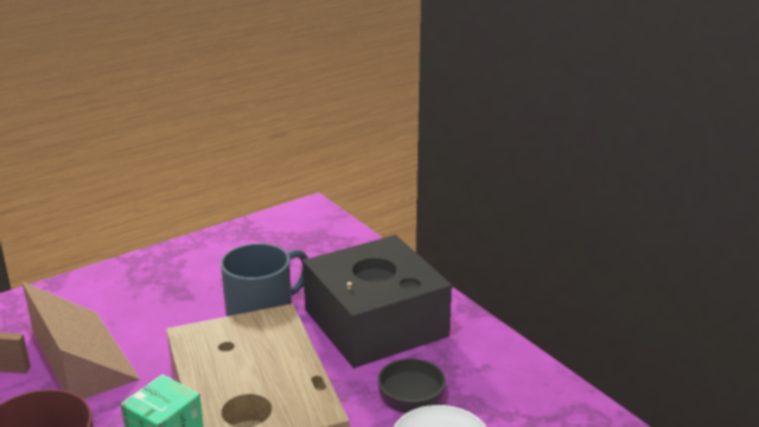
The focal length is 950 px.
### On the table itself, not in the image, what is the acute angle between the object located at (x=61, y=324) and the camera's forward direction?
32°

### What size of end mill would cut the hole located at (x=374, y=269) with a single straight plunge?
0.05m

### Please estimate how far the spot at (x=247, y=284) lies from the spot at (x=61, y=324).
0.20m

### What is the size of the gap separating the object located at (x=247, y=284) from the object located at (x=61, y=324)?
0.12m

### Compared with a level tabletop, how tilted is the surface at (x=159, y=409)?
0°

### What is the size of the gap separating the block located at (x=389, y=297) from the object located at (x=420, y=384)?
0.03m

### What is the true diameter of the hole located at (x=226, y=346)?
0.02m

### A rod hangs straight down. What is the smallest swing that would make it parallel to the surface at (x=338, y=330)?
0°

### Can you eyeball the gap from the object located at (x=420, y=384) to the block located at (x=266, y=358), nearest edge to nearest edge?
0.06m

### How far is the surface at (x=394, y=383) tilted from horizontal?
1°

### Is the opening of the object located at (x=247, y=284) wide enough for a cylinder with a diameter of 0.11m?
No

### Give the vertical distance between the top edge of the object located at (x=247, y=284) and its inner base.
0.08m

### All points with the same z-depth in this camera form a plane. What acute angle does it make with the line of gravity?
29°

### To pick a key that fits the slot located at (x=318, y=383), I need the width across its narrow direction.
0.01m

